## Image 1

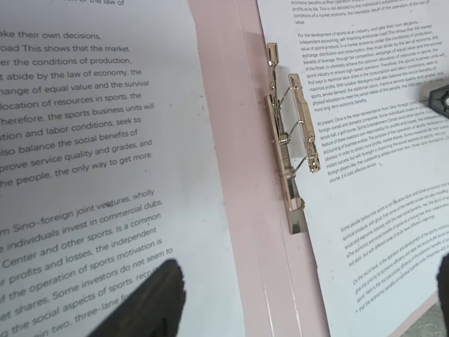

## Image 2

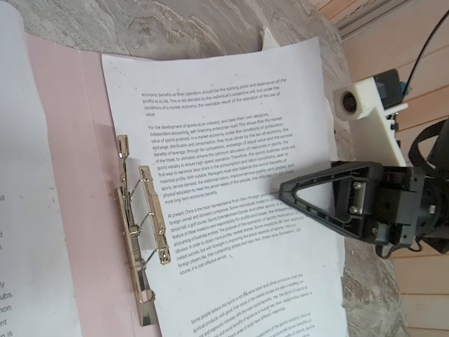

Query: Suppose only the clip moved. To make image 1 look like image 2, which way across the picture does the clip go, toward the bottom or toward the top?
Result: toward the bottom
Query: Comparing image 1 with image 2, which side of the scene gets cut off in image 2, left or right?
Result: left
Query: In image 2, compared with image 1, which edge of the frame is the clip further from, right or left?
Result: right
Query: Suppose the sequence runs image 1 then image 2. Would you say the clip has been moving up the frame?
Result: no
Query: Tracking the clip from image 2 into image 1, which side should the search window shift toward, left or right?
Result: right
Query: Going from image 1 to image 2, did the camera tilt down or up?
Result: up
